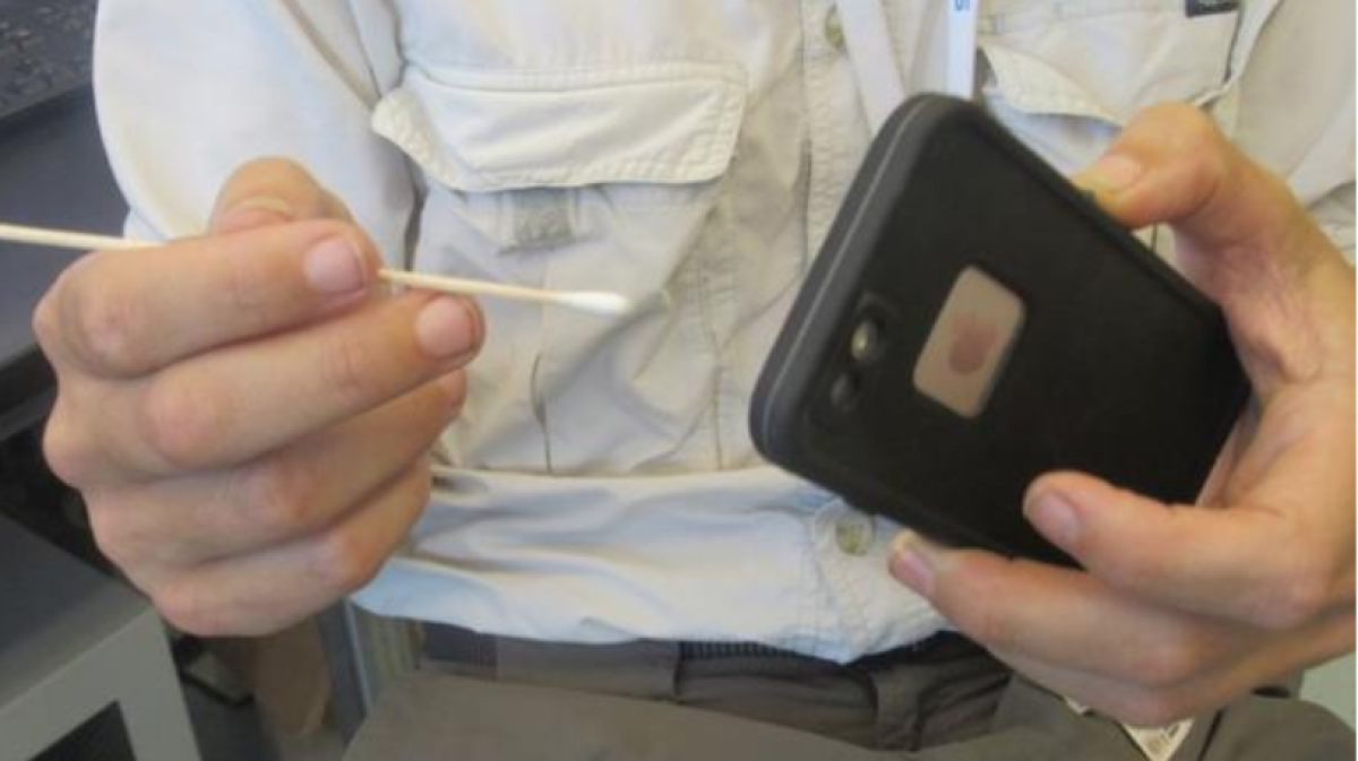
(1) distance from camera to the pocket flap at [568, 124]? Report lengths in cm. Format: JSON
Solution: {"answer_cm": 78.2}
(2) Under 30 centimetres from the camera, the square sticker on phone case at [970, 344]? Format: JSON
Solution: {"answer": false}
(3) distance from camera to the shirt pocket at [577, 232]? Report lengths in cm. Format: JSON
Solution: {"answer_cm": 80.0}
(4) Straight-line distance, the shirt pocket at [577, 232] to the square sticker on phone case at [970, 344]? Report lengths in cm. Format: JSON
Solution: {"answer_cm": 20.6}
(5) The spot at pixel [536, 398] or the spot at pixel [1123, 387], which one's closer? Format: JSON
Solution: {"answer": "spot at pixel [1123, 387]"}
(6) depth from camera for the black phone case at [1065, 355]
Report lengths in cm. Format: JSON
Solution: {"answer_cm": 66.9}
